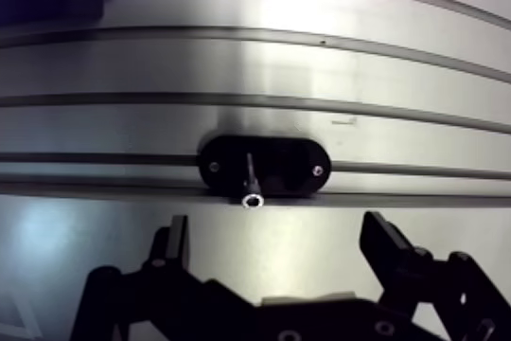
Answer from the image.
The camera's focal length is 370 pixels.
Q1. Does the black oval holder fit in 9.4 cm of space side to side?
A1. Yes

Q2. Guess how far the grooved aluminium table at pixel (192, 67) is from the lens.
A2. The camera is 25.4 cm from the grooved aluminium table.

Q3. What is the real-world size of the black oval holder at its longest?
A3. around 10.6 cm

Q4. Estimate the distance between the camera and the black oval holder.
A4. Somewhere near 27.4 cm.

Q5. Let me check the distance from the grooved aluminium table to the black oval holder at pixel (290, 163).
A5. About 10.3 cm, straight-line.

